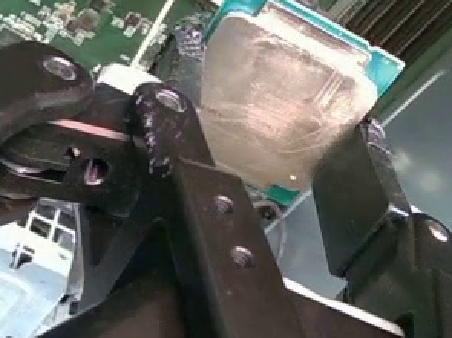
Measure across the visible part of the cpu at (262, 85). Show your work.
Actual size ≈ 3.9 cm
Endpoints: (204, 52), (343, 132)
Size in the image = √((343 - 204)² + (132 - 52)²) = 160 px
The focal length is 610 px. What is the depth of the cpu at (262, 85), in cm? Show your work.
Distance = focal length · actual size / size in the image = 610 · 3.9 / 160 = 14.9 cm
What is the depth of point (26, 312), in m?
0.26
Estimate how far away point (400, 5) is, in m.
0.26
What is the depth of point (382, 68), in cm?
14.2
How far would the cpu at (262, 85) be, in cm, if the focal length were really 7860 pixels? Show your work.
Distance = focal length · actual size / size in the image = 7860 · 3.9 / 160 = 191.6 cm
